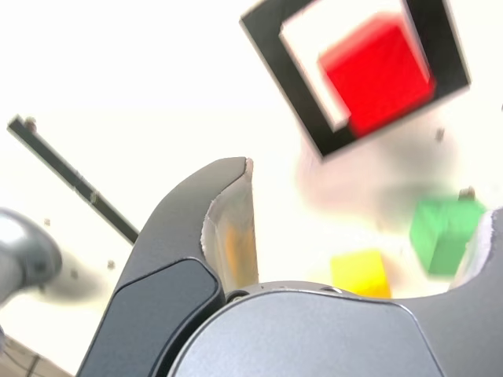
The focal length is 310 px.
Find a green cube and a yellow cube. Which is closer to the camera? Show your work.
Green cube: at (442, 234), depth ≈ 19.1 cm
Yellow cube: at (360, 271), depth ≈ 24.5 cm
Compare the depths: 19.1 < 24.5
Answer: green cube
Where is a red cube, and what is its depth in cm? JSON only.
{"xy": [380, 73], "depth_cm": 14.5}
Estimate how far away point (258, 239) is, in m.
0.262
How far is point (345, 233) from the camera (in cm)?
24.9
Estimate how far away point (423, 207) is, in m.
0.217
